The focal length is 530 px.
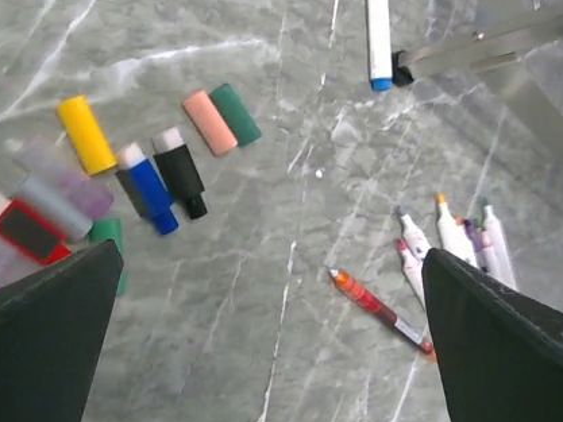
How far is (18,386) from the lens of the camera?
9.8 cm

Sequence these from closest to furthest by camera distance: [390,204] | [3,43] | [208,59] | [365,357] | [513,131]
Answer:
[3,43] < [208,59] < [365,357] < [390,204] < [513,131]

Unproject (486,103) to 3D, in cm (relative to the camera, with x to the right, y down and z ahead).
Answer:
(16.8, -8.8, 42.5)

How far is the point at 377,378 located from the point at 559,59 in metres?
0.394

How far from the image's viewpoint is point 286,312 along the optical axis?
0.282 metres

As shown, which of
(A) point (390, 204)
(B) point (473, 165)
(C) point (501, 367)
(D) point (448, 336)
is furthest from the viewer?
(B) point (473, 165)

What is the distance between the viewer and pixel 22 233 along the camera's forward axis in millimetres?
192

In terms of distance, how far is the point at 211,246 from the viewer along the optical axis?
253mm

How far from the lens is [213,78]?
257 mm

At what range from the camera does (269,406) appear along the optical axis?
0.272 meters

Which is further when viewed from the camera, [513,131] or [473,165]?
[513,131]

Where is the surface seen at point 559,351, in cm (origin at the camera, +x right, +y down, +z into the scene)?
(4.1, 2.1, 7.7)

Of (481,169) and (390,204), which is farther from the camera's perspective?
(481,169)

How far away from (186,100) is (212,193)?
45mm

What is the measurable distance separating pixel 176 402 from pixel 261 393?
0.048 metres

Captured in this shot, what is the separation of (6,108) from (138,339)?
0.350ft

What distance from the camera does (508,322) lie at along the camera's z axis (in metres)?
0.091

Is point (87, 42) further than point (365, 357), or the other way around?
point (365, 357)

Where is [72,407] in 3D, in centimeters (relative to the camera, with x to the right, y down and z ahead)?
(-4.8, 4.5, 12.2)

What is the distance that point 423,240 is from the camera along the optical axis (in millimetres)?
345

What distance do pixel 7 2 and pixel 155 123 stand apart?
0.073 meters

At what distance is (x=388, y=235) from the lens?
33.7 centimetres

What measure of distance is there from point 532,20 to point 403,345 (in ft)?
0.682
